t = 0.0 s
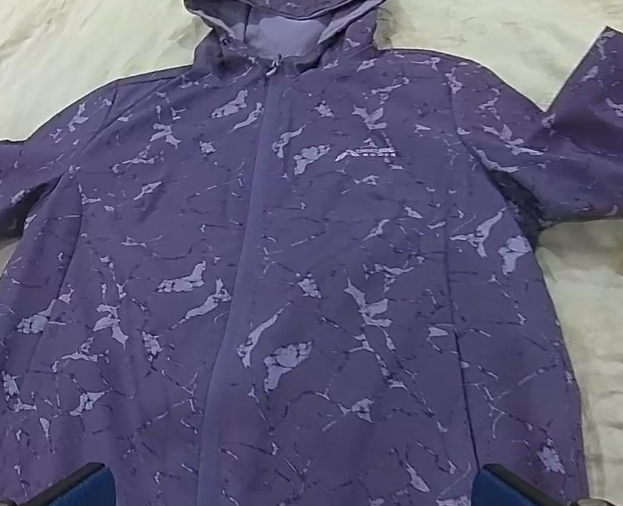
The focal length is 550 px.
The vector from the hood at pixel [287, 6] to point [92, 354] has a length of 42.8 cm.
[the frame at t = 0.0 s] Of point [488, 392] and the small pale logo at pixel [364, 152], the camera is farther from the small pale logo at pixel [364, 152].
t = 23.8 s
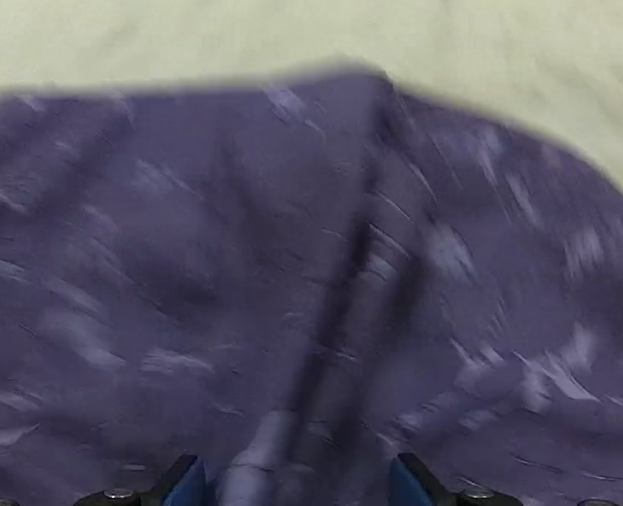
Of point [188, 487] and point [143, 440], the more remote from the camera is point [143, 440].
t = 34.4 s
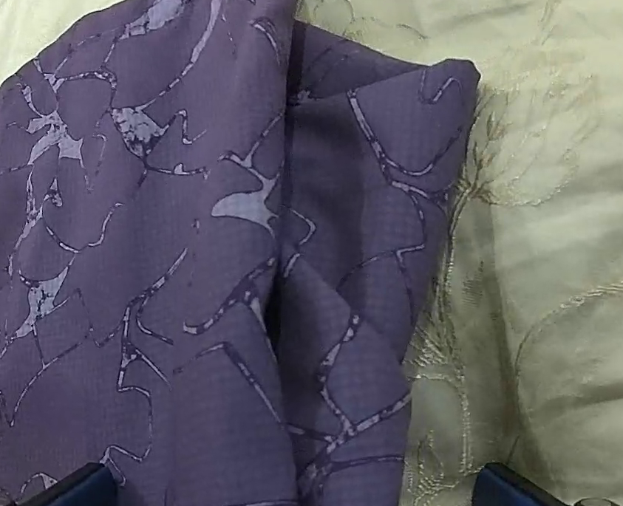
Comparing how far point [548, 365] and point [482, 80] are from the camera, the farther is point [482, 80].
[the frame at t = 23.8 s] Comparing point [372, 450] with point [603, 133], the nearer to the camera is point [372, 450].
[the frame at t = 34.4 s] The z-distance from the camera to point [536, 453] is 11.1 cm.
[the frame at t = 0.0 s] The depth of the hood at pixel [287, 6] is 57.5 cm.
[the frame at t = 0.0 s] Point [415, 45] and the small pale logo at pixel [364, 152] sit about 18.8 cm from each other.
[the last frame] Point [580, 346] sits 11.1 cm from the camera.
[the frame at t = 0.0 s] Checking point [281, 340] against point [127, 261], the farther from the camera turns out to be point [127, 261].
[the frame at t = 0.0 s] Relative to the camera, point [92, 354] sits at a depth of 35.5 cm.
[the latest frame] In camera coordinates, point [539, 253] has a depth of 12.0 cm.
